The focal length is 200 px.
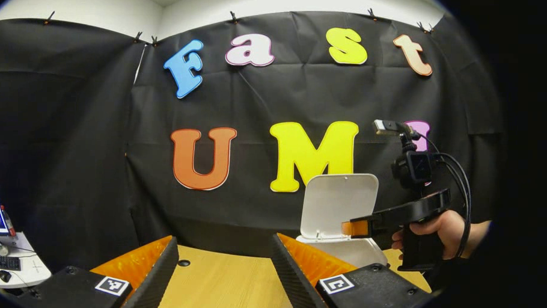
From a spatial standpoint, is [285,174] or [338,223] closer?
[338,223]

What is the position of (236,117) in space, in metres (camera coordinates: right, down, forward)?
(-0.143, -0.168, 0.741)

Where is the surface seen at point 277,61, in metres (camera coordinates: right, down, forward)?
(0.037, -0.438, 0.730)

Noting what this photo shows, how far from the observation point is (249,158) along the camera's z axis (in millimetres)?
741

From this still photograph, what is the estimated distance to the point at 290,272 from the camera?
9.5 centimetres

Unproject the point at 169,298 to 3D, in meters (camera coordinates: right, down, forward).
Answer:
(-0.289, 0.535, 0.379)

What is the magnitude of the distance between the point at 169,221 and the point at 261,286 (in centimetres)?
53.2

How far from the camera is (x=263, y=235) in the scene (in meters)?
0.710

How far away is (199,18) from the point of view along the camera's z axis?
786mm

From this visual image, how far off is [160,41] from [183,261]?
1.303 metres

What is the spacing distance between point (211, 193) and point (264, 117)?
16.12 inches

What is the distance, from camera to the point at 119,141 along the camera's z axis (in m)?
0.683

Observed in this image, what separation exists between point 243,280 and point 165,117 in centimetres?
83.7

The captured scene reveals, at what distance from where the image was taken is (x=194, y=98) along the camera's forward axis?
0.747 meters

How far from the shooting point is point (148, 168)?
71.8 cm

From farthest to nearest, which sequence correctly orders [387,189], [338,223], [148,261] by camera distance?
[387,189] > [338,223] > [148,261]

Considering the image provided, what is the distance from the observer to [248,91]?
737mm

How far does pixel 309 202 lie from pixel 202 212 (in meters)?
0.518

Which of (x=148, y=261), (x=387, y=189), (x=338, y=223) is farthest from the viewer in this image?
(x=387, y=189)

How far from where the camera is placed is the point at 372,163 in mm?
665

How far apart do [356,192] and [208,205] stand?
581 millimetres

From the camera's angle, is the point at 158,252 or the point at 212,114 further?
the point at 212,114

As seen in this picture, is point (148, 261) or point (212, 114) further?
point (212, 114)
